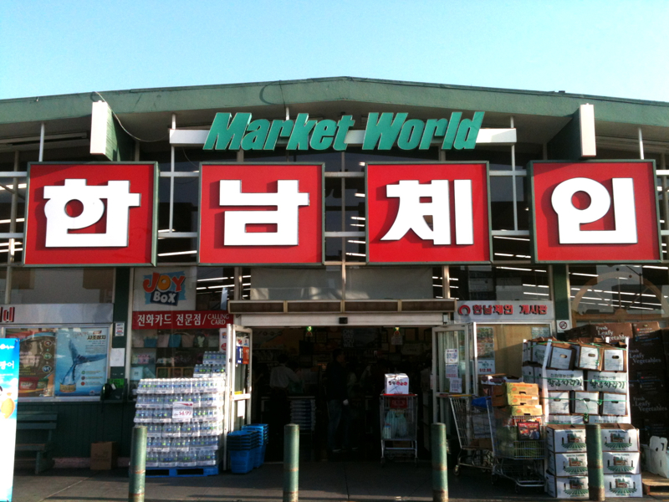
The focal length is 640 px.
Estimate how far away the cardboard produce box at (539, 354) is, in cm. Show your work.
Endpoints: (539, 343), (539, 364)
True span ~ 32.5 cm
Span in pixels = 364 - 343 = 21 px
Depth = focal length * true span / span in pixels = 640 * 32.5 / 21 = 990.5 cm
